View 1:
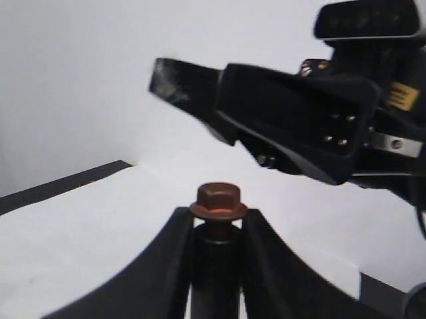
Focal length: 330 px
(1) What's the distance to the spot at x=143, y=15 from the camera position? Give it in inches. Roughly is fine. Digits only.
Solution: 30
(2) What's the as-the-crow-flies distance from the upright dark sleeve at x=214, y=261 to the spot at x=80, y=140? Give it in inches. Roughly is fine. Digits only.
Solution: 37
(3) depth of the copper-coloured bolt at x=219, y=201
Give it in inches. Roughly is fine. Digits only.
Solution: 4
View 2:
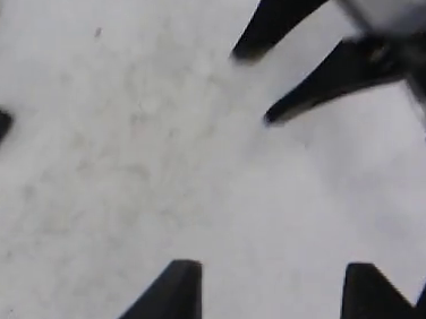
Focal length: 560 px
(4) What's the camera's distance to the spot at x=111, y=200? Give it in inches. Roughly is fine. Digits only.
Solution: 17
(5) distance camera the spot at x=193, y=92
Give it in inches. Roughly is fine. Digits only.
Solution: 18
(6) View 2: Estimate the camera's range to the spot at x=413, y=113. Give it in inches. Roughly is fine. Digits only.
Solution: 18
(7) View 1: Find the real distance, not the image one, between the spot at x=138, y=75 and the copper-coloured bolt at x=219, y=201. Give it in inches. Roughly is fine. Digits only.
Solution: 30
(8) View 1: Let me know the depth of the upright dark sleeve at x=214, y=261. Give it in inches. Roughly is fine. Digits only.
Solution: 4
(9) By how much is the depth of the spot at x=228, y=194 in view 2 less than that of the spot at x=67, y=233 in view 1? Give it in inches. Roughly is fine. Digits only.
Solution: 5
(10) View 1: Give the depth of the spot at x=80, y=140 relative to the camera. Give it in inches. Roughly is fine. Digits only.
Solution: 37
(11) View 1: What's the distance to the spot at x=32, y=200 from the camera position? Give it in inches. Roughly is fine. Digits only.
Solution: 25
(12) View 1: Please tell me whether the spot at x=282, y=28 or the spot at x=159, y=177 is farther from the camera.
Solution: spot at x=159, y=177
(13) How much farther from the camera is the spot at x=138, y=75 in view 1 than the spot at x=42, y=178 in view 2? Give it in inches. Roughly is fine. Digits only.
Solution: 15
